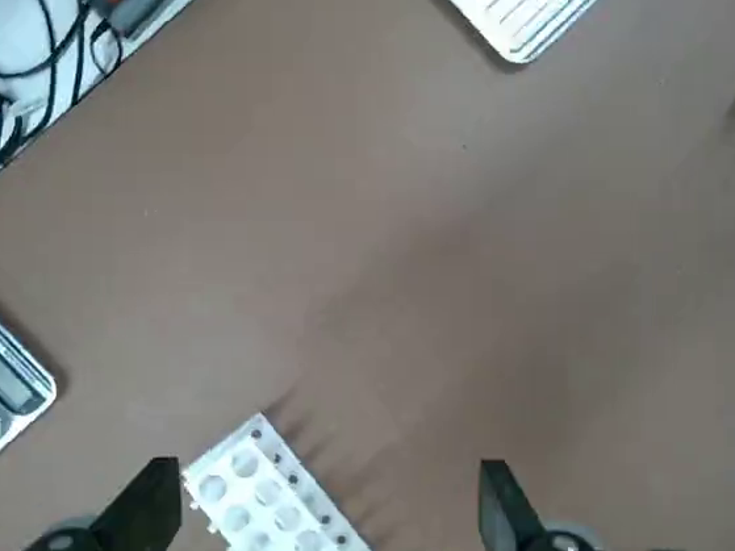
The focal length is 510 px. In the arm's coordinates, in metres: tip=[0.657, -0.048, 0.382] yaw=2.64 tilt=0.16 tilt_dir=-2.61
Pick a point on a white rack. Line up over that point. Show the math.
White rack: at (282, 512)
Where the gripper would land: (328, 354)
Error right in the image ~ -0.041 m
Error up in the image ~ -0.129 m
Image right, in the arm's axes = (cos(yaw), sin(yaw)) = (cos(2.64), sin(2.64)) = (-0.877, 0.481)
Image up, in the arm's axes = (-sin(yaw), cos(yaw)) = (-0.481, -0.877)
Move = error right * image right + error up * image up = -0.041 * (-0.877, 0.481) + (-0.129) * (-0.481, -0.877) = (0.098, 0.093) m
New position = tip + move = (0.657, -0.048) + (0.098, 0.093) = (0.755, 0.045) m
Distance to move = sqrt(0.098**2 + 0.093**2) = 0.135 m
Lined up before the move (within 0.02 m)? 0.135 >= 0.02, so no
